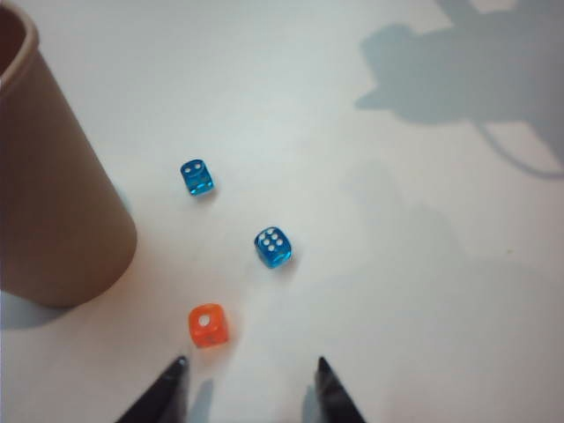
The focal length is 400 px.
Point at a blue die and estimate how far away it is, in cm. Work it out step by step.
Pixel: (273, 246)
Edges: (264, 230), (281, 263)
Span in pixels = √((281 − 264)² + (263 − 230)²) = 37 px
True span ≈ 1.5 cm
Depth = focal length × true span / span in pixels = 400 × 1.5 / 37 = 16.2 cm
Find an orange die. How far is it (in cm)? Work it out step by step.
Pixel: (206, 319)
Edges: (203, 304), (211, 346)
Span in pixels = √((211 − 203)² + (346 − 304)²) = 43 px
True span ≈ 1.5 cm
Depth = focal length × true span / span in pixels = 400 × 1.5 / 43 = 14.0 cm
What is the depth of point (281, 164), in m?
0.195
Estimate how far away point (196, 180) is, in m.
0.183
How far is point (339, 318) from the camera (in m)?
0.150
